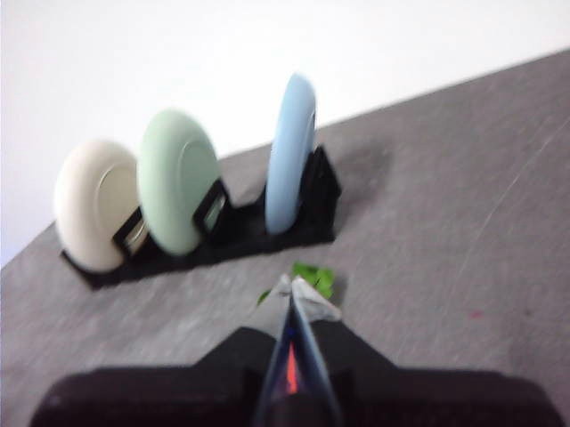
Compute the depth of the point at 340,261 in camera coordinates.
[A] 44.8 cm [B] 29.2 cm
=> [A]
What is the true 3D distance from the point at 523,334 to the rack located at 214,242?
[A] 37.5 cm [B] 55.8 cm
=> [A]
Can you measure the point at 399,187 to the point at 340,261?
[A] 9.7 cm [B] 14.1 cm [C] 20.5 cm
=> [B]
